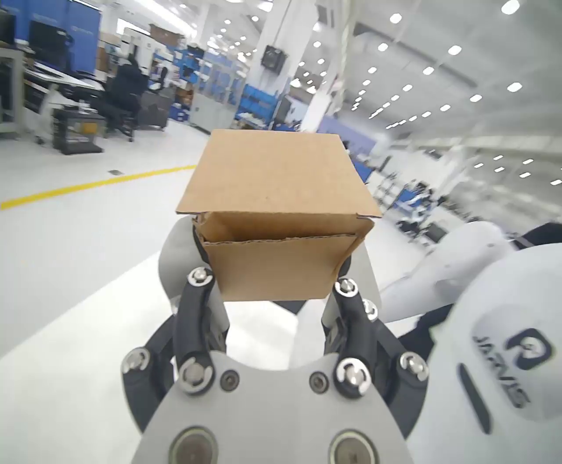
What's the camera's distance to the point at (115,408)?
Roughly 0.40 metres
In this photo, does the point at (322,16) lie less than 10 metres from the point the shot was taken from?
Yes
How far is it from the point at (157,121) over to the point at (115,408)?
Roughly 4.83 metres
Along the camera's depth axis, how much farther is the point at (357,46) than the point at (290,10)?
Roughly 0.97 metres
